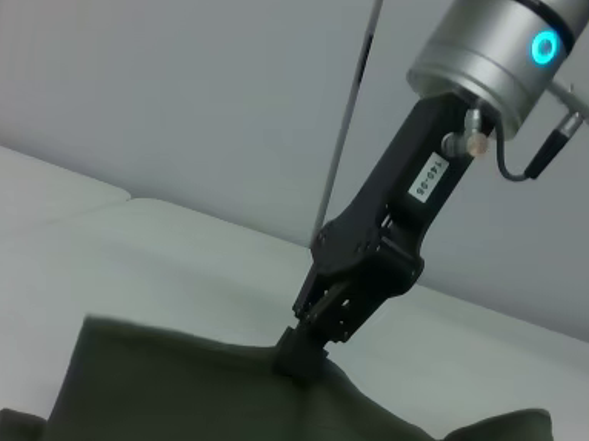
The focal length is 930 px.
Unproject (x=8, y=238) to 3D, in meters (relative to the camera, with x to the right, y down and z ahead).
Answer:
(-0.205, 0.013, 0.662)

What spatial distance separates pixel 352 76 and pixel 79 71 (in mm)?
255

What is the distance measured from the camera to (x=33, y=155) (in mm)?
886

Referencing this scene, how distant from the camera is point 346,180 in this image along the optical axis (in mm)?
798

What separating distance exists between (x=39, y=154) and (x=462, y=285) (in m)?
0.410

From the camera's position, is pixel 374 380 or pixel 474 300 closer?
pixel 374 380

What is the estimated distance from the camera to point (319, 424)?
497mm

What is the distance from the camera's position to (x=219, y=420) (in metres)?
0.474

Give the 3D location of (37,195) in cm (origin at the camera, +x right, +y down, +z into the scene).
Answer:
(-21.5, -2.1, 77.6)

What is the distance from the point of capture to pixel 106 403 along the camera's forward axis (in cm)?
46.2

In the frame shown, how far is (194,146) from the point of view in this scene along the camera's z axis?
2.732ft

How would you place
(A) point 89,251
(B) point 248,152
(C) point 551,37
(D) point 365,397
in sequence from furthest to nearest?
(B) point 248,152 > (A) point 89,251 > (D) point 365,397 > (C) point 551,37

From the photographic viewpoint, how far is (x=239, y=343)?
587 mm

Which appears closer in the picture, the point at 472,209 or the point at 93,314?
the point at 93,314

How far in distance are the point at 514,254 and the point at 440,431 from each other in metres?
0.269

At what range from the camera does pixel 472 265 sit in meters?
0.787

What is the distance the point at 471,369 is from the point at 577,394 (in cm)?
7.5

